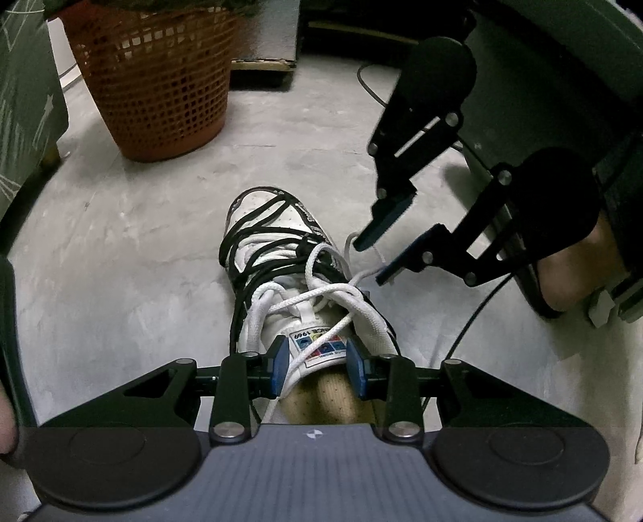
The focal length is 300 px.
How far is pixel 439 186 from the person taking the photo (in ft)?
1.348

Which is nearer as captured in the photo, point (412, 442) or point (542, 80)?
point (412, 442)

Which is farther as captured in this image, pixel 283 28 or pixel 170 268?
pixel 283 28

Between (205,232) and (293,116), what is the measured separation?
0.275 metres

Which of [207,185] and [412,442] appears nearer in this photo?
[412,442]

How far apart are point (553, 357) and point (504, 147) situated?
1.066 ft

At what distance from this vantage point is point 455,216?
0.383 meters

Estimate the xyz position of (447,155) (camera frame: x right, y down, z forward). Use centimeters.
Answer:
(22.5, -19.8, 46.1)

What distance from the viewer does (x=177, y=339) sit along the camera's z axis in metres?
0.254

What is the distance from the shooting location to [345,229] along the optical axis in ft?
1.126

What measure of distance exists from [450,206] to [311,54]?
1.945ft

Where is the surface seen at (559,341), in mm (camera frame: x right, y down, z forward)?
(326, 96, 298)

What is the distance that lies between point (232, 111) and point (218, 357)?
0.412 metres

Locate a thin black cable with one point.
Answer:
(470, 321)

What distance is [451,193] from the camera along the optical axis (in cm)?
40.7

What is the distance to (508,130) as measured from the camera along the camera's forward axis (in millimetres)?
108

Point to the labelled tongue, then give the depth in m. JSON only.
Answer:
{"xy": [329, 349], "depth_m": 0.183}

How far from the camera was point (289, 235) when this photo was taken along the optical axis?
25.2cm

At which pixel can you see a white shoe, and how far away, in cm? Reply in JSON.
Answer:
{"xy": [281, 249], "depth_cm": 22.8}

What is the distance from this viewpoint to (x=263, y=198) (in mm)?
275

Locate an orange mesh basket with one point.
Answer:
[160,80]
